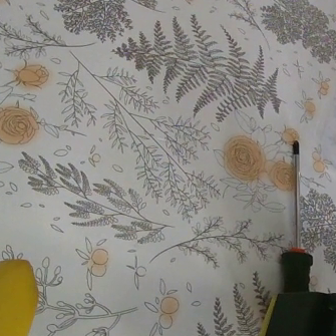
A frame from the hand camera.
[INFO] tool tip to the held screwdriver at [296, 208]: 10 inches
